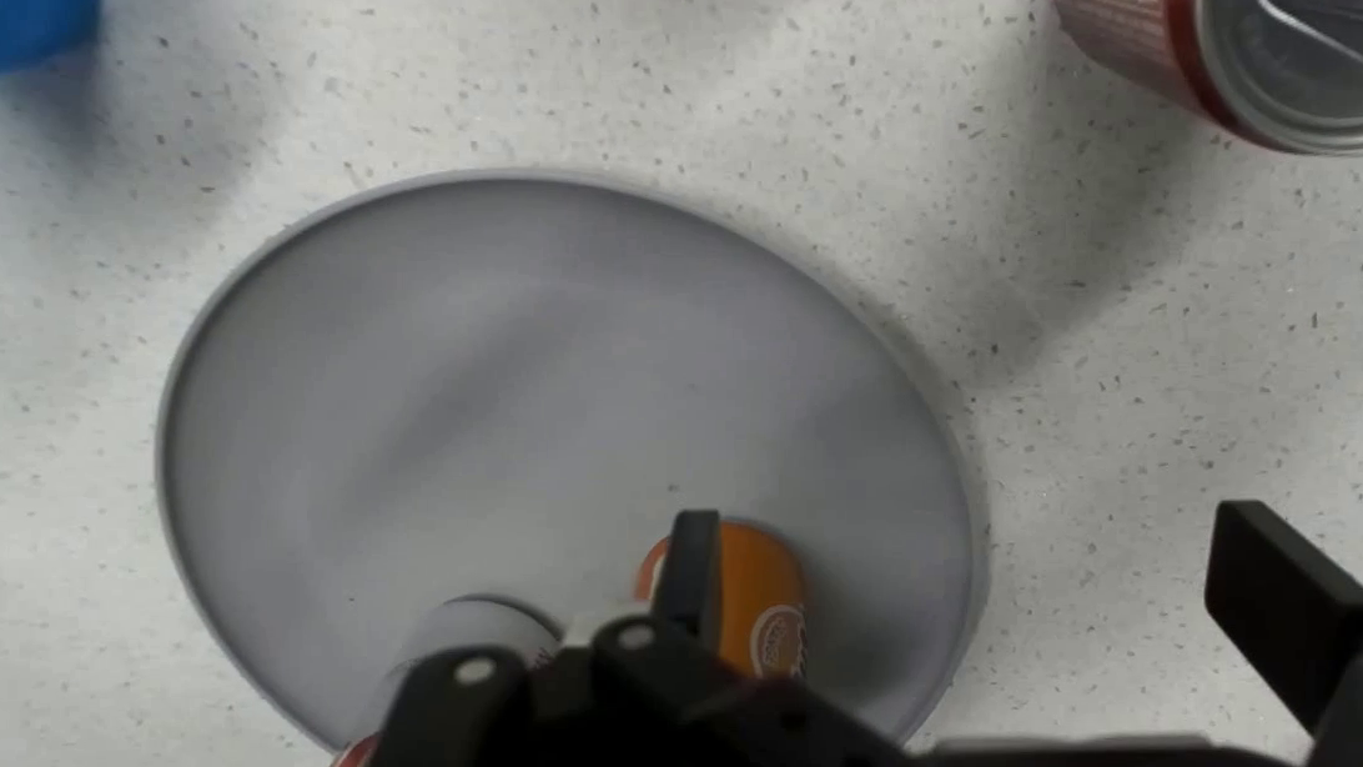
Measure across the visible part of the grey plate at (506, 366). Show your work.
Physical size ≈ 24.6 cm
Opposite edges: (158, 465), (951, 449)
Apparent size = √((951 - 158)² + (465 - 449)²) = 793 px
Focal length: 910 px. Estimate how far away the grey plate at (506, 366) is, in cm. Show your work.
Depth = focal length · physical size / apparent size = 910 · 24.6 / 793 = 28.2 cm
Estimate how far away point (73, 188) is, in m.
0.259
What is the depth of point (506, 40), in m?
0.235
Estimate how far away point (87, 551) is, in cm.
32.3
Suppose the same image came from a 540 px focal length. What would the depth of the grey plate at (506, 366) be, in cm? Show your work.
Depth = focal length · physical size / apparent size = 540 · 24.6 / 793 = 16.8 cm
